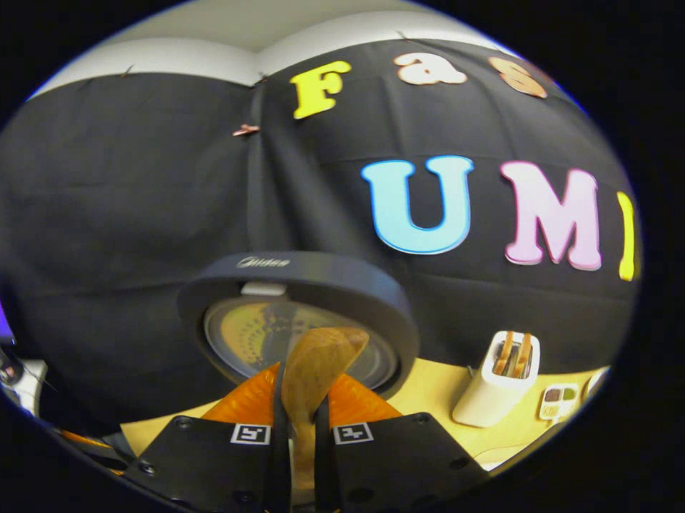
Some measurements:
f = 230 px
Find the real distance, not the image one, between the handle seen at (305, 399) and pixel (190, 342).
A. 680 mm
B. 1070 mm
Answer: B. 1070 mm
distance camera the handle seen at (305, 399)
A. 87 mm
B. 178 mm
Answer: A. 87 mm
camera to pixel (276, 417) distance pls
A. 111 mm
B. 71 mm
Answer: B. 71 mm
Where along the depth axis is pixel (237, 222), counting from the camera?
A. 878 mm
B. 486 mm
C. 2864 mm
D. 1586 mm
Answer: A. 878 mm
Determine whether pixel (317, 120) is positioned at a distance of less than 500 mm from the camera.
A. Yes
B. No
Answer: B. No
Pick the nearer of pixel (308, 107) and pixel (190, 342).
A. pixel (190, 342)
B. pixel (308, 107)
Answer: B. pixel (308, 107)
